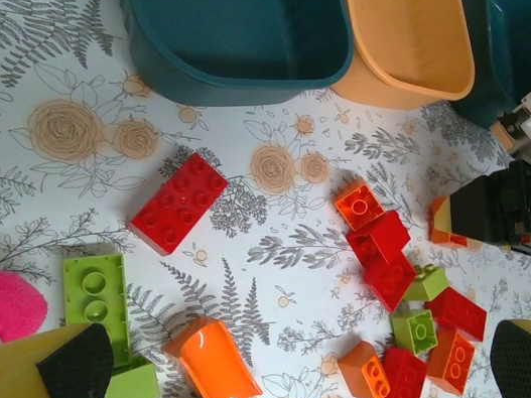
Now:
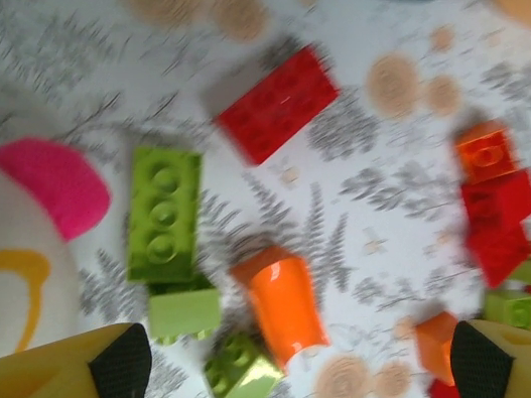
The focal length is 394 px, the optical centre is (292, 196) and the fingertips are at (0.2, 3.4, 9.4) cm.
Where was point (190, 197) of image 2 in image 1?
[117, 292]
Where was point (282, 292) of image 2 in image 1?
[211, 356]
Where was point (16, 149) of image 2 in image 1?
out of view
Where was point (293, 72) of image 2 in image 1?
[187, 174]
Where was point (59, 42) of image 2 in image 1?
out of view
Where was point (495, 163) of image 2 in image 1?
[368, 210]
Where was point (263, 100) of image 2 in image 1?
[166, 201]
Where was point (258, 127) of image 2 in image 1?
[165, 223]
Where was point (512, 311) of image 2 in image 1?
[414, 327]
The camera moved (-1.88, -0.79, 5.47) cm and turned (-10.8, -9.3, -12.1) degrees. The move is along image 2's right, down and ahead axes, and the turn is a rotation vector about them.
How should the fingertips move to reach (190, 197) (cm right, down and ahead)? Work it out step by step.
Same point in image 1: (117, 292)
Lens distortion: small, but the shift is too small to rely on once the turn is undone
Estimated depth ≈ 19.2 cm
Right of the camera = (x - centre x) · depth / focal length = (190 - 292) · 19.2 / 394 = -5.0 cm
Down from the camera = (y - centre y) · depth / focal length = (197 - 196) · 19.2 / 394 = 0.0 cm
From the fingertips = (right, down, depth) - fingertips = (-5.0, 0.0, 19.2) - (0.2, 3.4, 9.4) = (-5.2, -3.4, 9.8) cm
If I closed now, would that point be between the fingertips? no
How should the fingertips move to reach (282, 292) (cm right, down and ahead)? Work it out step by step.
Same point in image 1: (211, 356)
Lens distortion: small
Corrected for the turn = (211, 356) rotated by (10.8, 9.3, 12.1) degrees = (257, 260)
Disparity in y = 260 - 292 = -32 px
Pixels from centre = 260 - 196 = 64 px
Depth = (focal length · move down - pixels from centre · move ahead) / disparity = (394 · (-0.79) - 64 · 5.47) / (-32) = (-311.26 - 350.08) / (-32) = -661.34 / (-32) = 20.7 cm
Right of the camera = (x - centre x) · depth / focal length = (282 - 292) · 20.7 / 394 = -0.5 cm
Down from the camera = (y - centre y) · depth / focal length = (292 - 196) · 20.7 / 394 = 5.0 cm
From the fingertips = (right, down, depth) - fingertips = (-0.5, 5.0, 20.7) - (0.2, 3.4, 9.4) = (-0.7, 1.6, 11.3) cm
If I closed now, would that point be between the fingertips? no
